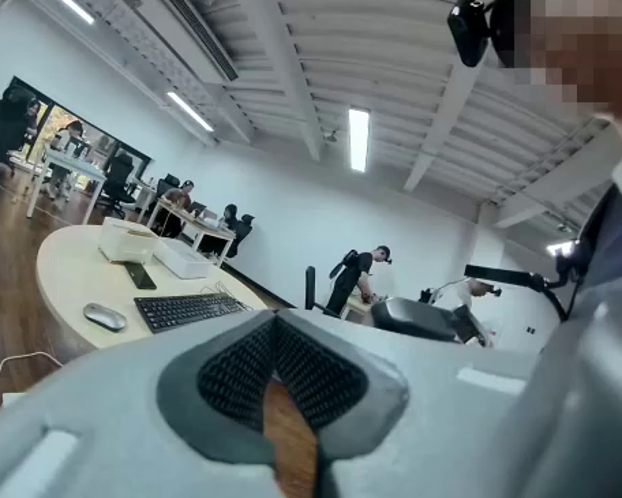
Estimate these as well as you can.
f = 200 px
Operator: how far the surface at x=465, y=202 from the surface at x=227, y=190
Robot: Looks like 4.52 meters.
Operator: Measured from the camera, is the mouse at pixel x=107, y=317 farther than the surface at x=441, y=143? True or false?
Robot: False.
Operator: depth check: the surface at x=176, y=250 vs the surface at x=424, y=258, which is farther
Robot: The surface at x=424, y=258 lies farther out.
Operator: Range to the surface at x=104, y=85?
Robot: Close to 1.85 meters.
